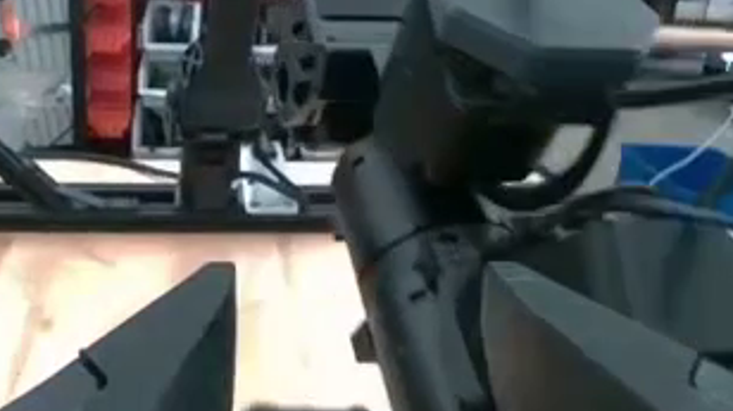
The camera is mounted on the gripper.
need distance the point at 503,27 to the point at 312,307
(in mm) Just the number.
425
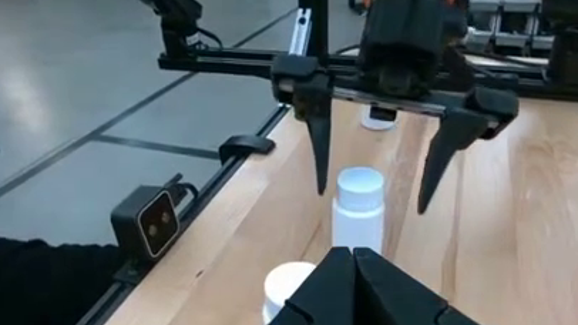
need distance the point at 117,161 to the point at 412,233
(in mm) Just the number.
2011
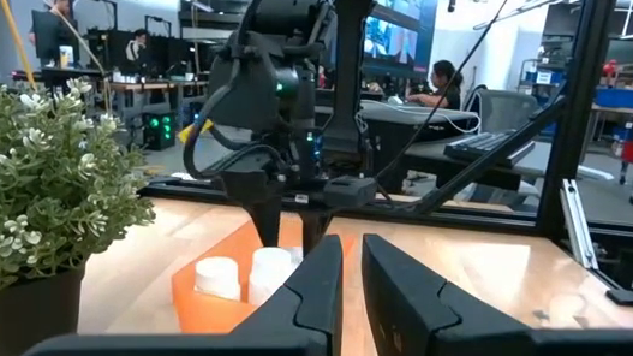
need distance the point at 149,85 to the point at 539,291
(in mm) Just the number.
5189
